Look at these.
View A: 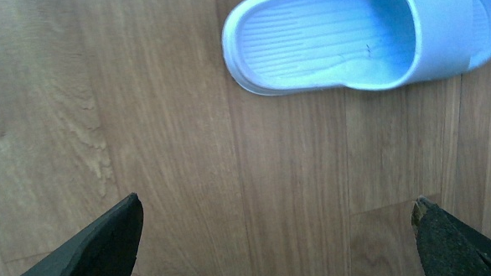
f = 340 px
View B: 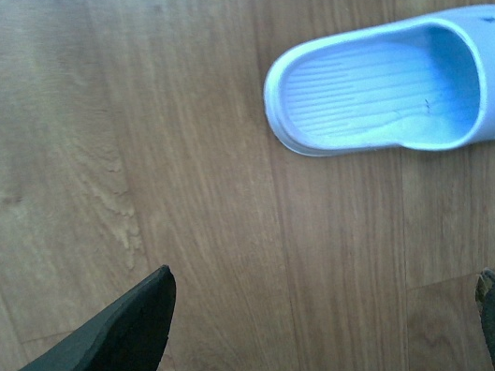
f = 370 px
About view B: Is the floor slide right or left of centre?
Right
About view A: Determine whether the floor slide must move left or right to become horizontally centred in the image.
Left
